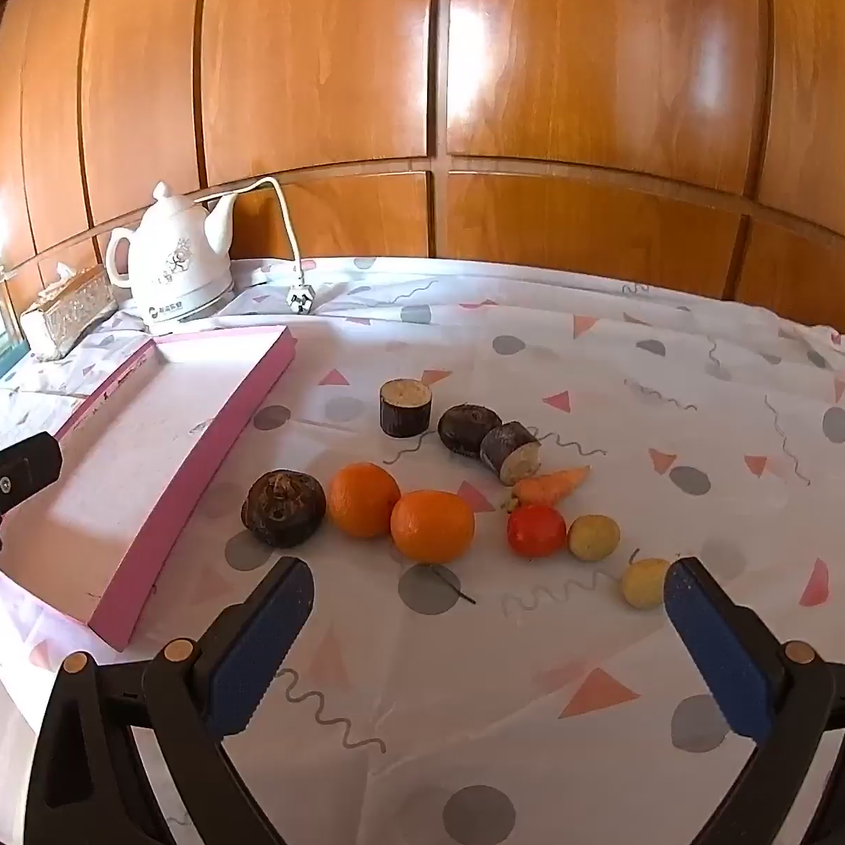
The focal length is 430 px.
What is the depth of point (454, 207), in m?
0.470
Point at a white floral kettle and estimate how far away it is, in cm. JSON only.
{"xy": [177, 278], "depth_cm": 40.2}
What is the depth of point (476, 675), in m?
0.162
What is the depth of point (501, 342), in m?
0.386
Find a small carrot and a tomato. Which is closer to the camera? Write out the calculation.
Small carrot: pixel (552, 488), depth ≈ 23.8 cm
Tomato: pixel (537, 529), depth ≈ 20.9 cm
Depths: 20.9 < 23.8
Closer: tomato
